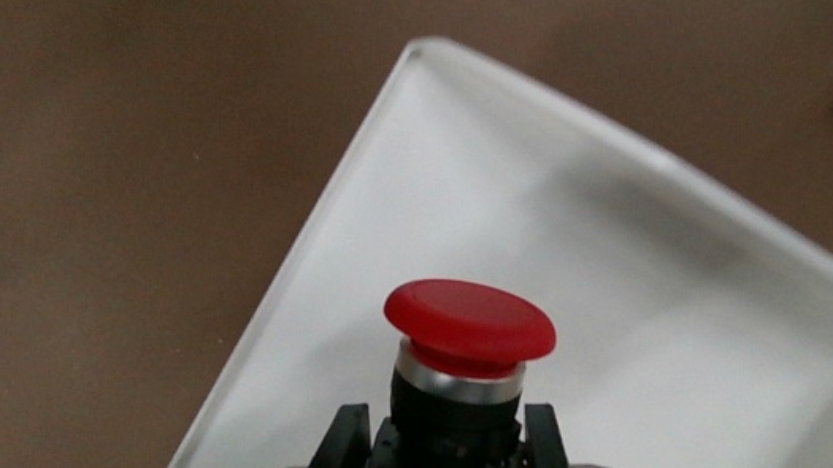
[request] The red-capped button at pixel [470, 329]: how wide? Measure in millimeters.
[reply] around 36 millimeters
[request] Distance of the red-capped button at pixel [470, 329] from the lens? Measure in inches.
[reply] around 4.9 inches
